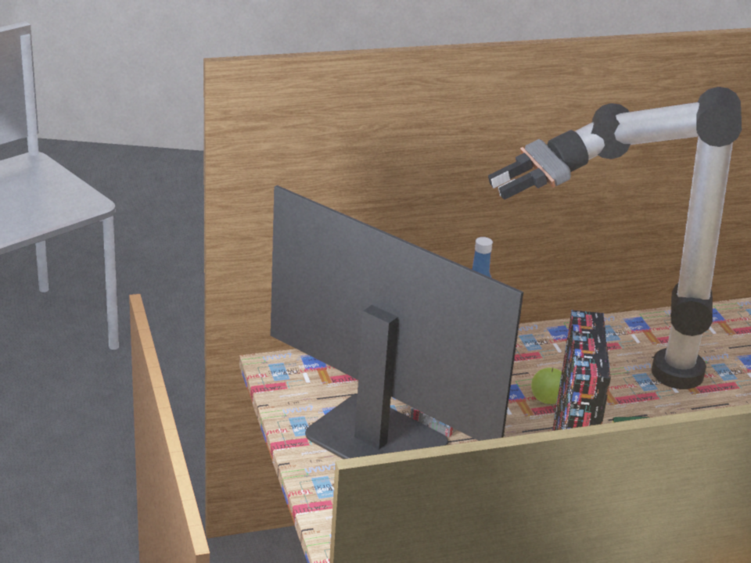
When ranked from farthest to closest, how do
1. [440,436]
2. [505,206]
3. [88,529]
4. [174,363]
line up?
[174,363]
[88,529]
[505,206]
[440,436]

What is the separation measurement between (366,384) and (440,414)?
142 millimetres

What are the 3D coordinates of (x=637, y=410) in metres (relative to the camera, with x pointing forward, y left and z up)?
(2.648, -0.495, -0.243)

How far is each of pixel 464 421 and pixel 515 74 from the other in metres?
0.883

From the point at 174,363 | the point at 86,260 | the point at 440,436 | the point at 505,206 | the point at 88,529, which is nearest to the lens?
the point at 440,436

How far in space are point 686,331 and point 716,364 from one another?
7.19 inches

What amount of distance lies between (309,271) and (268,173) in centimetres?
48.7

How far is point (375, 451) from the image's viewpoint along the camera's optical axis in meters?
2.479

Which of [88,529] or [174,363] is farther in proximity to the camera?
[174,363]

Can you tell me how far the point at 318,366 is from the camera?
2.705m

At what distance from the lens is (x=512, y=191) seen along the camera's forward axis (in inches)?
102.62

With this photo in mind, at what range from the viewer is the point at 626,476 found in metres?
2.134

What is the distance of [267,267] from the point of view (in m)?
3.002

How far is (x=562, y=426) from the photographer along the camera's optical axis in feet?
7.718

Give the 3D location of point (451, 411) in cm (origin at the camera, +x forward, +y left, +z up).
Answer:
(237.0, -12.9, -22.0)

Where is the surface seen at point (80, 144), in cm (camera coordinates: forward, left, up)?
(506.8, 106.7, 49.6)

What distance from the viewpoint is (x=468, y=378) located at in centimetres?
231.5

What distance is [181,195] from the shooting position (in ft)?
15.709

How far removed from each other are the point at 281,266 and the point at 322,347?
164 millimetres

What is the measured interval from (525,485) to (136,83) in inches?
126.99

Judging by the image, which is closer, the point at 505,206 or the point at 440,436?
the point at 440,436

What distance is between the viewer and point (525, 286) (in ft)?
10.584

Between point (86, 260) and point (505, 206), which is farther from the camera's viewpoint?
point (86, 260)
